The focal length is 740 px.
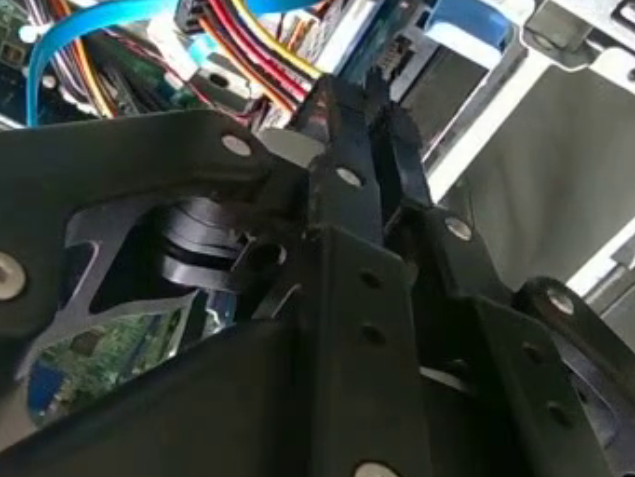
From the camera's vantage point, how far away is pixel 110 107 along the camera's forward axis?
0.910 feet

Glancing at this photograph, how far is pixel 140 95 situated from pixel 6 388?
218mm

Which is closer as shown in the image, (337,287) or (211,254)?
(337,287)

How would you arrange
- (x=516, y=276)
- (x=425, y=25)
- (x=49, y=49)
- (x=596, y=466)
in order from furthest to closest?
(x=516, y=276) > (x=49, y=49) > (x=425, y=25) > (x=596, y=466)

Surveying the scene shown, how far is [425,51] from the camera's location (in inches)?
6.39

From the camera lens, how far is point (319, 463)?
6.5 centimetres

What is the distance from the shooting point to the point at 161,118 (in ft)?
0.35

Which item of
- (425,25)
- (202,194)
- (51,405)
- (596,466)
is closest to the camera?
(596,466)

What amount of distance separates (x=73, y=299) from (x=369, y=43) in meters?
0.10

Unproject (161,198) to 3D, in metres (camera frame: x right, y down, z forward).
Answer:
(-0.021, -0.005, 0.097)

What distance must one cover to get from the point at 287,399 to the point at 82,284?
0.106 ft

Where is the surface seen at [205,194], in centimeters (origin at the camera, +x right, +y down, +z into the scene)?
(-1.6, -0.6, 10.3)

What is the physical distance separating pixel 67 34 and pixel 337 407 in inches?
6.07

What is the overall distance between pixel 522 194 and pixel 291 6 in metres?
0.12

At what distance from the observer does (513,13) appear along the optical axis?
15.0 centimetres

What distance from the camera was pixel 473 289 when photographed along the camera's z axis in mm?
113

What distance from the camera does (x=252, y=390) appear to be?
7.7 centimetres

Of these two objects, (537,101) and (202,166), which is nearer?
(202,166)

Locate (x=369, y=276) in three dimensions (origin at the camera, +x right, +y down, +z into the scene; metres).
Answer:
(0.006, 0.005, 0.093)

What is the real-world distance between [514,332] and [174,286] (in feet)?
0.16

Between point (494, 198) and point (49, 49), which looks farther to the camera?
point (494, 198)

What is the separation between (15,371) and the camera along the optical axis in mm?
71

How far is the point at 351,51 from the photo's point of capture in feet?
0.56
